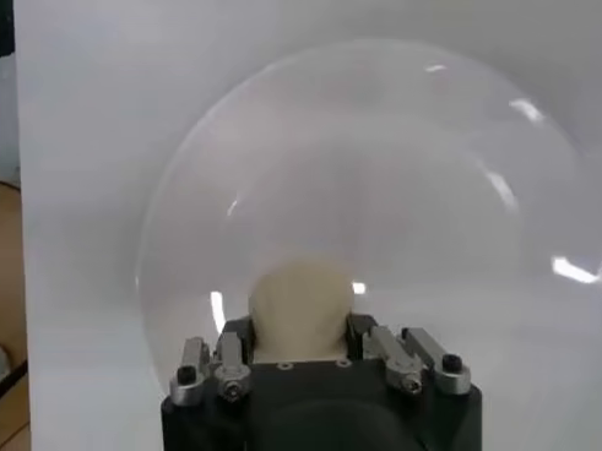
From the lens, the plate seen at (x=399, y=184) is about 0.281 metres away.
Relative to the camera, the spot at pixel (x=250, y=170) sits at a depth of 0.265 metres.
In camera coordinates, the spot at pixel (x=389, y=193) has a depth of 0.281 metres.
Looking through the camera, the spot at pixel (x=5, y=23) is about 0.673 metres away.
